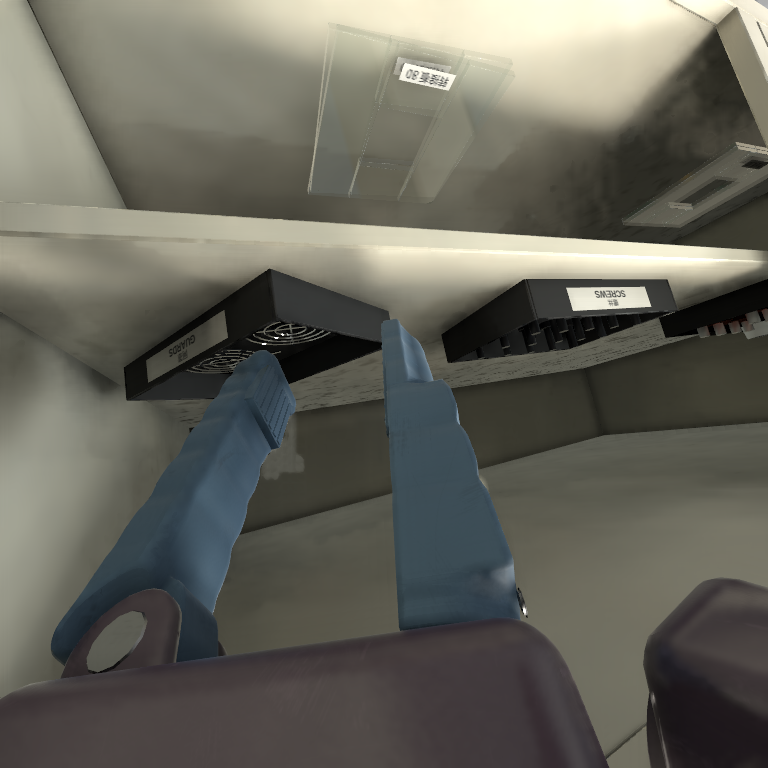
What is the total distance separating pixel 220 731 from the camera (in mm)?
45

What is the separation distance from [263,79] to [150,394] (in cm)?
32.7

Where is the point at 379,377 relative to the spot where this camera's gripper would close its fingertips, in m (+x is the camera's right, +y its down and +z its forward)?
(-0.009, 0.007, 0.398)

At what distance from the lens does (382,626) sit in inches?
10.46

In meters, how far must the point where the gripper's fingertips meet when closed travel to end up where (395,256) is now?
0.057

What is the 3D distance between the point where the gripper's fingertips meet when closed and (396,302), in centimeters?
9.1

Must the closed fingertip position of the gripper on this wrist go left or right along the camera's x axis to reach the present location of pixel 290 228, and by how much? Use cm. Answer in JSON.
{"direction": "left", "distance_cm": 4.9}

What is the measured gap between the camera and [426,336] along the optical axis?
38.9 cm

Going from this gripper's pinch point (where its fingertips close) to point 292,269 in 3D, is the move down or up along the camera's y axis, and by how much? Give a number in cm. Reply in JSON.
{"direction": "up", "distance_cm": 4.6}

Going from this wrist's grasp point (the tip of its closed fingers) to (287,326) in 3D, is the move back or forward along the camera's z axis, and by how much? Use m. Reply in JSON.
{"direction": "forward", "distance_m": 0.075}

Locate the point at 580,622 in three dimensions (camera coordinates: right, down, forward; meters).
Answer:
(0.129, 0.156, 0.223)

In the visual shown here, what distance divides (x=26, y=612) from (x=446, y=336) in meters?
0.367

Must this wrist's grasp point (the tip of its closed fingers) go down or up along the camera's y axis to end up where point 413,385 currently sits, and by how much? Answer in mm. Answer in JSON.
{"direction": "down", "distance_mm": 19}

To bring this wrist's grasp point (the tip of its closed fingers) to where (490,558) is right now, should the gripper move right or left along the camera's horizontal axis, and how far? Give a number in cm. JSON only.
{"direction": "right", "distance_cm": 1.8}

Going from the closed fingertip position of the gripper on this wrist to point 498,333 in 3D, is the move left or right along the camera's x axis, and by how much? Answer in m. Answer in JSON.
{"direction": "right", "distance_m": 0.102}

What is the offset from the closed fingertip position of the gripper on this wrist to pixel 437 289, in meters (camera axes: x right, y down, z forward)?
(0.040, -0.054, 0.069)

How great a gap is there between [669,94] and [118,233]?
666mm

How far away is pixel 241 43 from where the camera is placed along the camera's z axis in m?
0.307

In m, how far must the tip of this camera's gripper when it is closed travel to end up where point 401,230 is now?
0.071

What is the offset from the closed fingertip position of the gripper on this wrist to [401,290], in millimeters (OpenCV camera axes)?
(11, -50, 58)
